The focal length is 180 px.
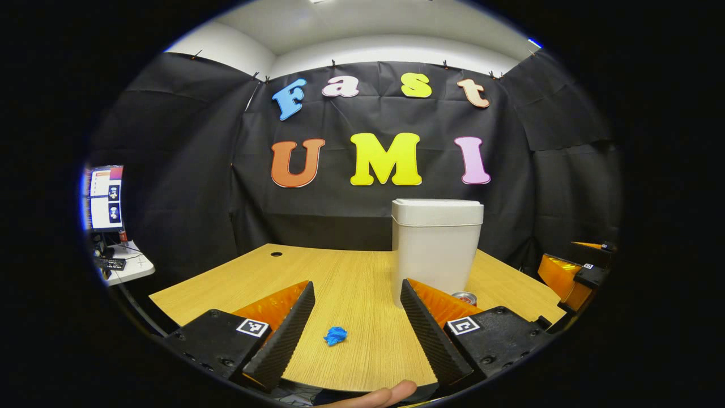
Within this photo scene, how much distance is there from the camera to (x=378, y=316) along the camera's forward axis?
327 millimetres

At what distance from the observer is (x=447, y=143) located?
2.697 ft

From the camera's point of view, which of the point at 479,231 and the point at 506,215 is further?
the point at 506,215

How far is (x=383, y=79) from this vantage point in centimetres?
82.0

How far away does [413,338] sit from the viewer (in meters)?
0.24

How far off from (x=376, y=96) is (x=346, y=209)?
0.73m

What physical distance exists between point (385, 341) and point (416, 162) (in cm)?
82.3

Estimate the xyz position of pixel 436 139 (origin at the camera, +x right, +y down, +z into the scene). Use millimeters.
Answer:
(395, -411, 826)

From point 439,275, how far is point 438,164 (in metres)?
0.68

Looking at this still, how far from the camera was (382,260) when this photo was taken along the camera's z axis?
653 millimetres

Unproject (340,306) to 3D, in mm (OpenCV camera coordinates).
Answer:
(-47, 258, 362)

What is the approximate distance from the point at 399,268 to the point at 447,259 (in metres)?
0.10

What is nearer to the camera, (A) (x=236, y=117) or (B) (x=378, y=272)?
(B) (x=378, y=272)

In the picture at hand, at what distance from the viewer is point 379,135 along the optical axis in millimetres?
824

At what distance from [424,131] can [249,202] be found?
1007 millimetres

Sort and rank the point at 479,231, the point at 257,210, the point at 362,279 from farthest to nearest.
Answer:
1. the point at 257,210
2. the point at 362,279
3. the point at 479,231

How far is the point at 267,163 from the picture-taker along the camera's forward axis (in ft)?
2.70

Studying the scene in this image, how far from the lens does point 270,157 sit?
0.82 metres

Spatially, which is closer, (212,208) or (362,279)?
(362,279)

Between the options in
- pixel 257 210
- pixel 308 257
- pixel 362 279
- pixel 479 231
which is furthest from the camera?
pixel 257 210

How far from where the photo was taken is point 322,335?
0.26 m

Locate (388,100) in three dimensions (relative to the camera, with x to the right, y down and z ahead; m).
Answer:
(0.151, -0.675, 0.822)

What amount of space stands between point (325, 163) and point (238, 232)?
2.061 feet
